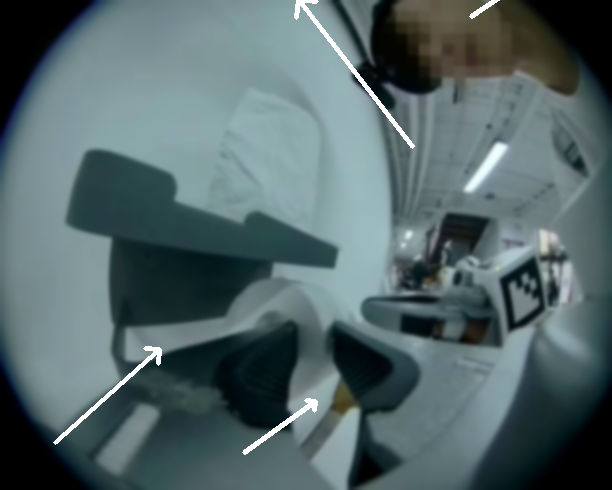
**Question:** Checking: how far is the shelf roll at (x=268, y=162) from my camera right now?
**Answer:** 7.1 cm

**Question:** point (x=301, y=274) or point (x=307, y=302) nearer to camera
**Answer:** point (x=307, y=302)

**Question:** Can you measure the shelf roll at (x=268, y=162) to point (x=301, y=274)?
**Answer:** 20.6 cm

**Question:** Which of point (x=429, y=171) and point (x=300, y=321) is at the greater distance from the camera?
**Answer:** point (x=429, y=171)

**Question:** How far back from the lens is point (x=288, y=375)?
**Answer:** 8.6 cm

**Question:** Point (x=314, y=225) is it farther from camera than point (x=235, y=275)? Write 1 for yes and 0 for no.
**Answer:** 1

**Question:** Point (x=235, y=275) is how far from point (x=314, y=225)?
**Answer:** 16.6 cm

